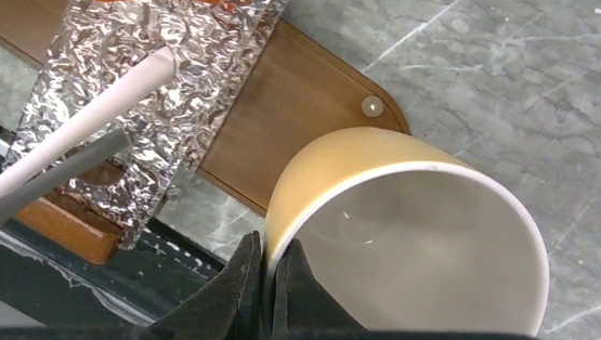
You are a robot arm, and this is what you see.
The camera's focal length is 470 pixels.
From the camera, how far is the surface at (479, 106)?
Estimated at 0.281 m.
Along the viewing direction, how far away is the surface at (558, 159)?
It's roughly 0.286 m from the lens.
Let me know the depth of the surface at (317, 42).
It's about 0.279 m away.
